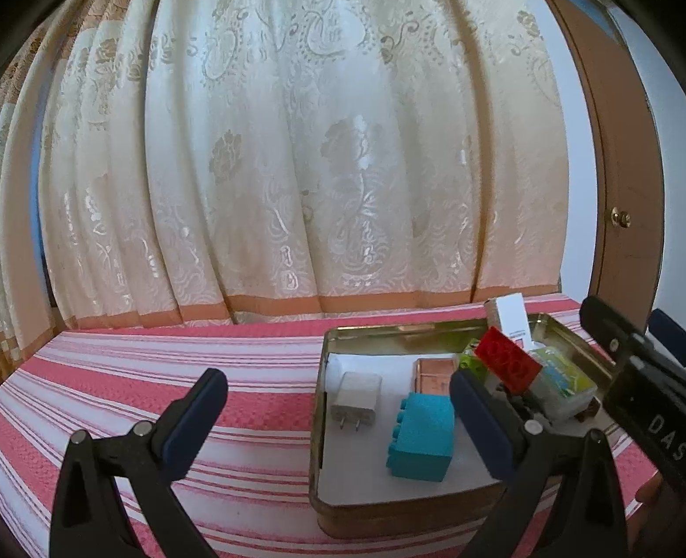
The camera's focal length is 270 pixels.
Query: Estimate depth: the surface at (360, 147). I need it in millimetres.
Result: approximately 344 millimetres
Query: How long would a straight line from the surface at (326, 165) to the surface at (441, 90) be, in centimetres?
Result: approximately 22.2 centimetres
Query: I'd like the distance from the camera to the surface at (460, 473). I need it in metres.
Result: approximately 0.141 metres
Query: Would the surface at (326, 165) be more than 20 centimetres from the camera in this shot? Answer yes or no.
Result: yes
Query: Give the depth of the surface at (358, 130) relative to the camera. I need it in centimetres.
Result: approximately 33.5 centimetres
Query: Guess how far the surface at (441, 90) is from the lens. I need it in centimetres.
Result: approximately 31.8 centimetres
